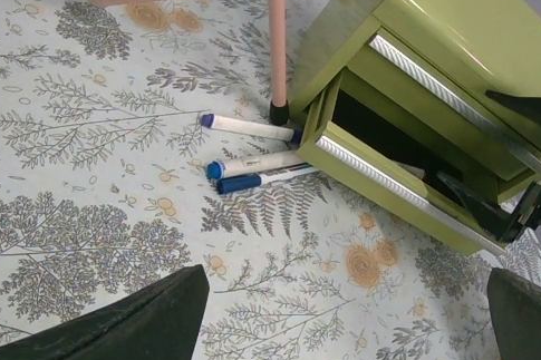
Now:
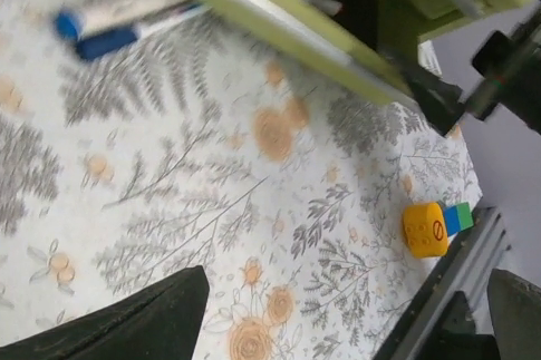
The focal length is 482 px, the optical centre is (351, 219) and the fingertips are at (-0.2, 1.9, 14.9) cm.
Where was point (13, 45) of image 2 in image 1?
[178, 181]
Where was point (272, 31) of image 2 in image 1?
[359, 179]
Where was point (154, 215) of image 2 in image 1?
[251, 307]
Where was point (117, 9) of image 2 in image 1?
[248, 163]
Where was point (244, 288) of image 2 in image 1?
out of view
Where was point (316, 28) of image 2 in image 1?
[395, 177]
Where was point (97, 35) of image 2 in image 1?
[231, 177]
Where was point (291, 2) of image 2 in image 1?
[373, 156]
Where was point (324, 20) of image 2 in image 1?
[401, 170]
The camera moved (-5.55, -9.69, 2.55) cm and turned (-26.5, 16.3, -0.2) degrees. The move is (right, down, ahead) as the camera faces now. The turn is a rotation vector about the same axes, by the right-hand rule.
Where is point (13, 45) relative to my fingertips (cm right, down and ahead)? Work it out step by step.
Match in image 1: (178, 181)
Lens distortion: small
Without the rotation = (178, 181) rotated by (26.5, -16.3, 0.2) degrees = (-55, -107)
Disparity in y = -107 - 45 = -152 px
Pixels from centre = -107 - 219 = -326 px
Depth = (focal length × move down - pixels from centre × move ahead) / disparity = (482 × (-9.69) - (-326) × 2.55) / (-152) = (-4670.58 - (-831.3)) / (-152) = -3839.28 / (-152) = 25.3 cm
Right of the camera ≈ -18.0 cm
Down from the camera ≈ -9.3 cm
Offset = (right, down, depth) - fingertips = (-18.0, -9.3, 25.3) - (-0.2, 1.9, 14.9) = (-17.8, -11.2, 10.4) cm
Between the fingers? no
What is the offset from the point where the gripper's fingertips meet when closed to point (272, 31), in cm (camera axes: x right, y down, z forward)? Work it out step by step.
Match in image 1: (359, 179)
Lens distortion: small
Without the rotation = (359, 179) rotated by (26.5, -16.3, 0.2) degrees = (206, -83)
Disparity in y = -83 - 31 = -114 px
Pixels from centre = -83 - 219 = -302 px
Depth = (focal length × move down - pixels from centre × move ahead) / disparity = (482 × (-9.69) - (-302) × 2.55) / (-114) = (-4670.58 - (-770.1)) / (-114) = -3900.48 / (-114) = 34.2 cm
Right of the camera = (x - centre x) × depth / focal length = (272 - 351) × 34.2 / 482 = -5.6 cm
Down from the camera = (y - centre y) × depth / focal length = (31 - 219) × 34.2 / 482 = -13.3 cm
Offset = (right, down, depth) - fingertips = (-5.6, -13.3, 34.2) - (-0.2, 1.9, 14.9) = (-5.4, -15.2, 19.3) cm
Between the fingers? no
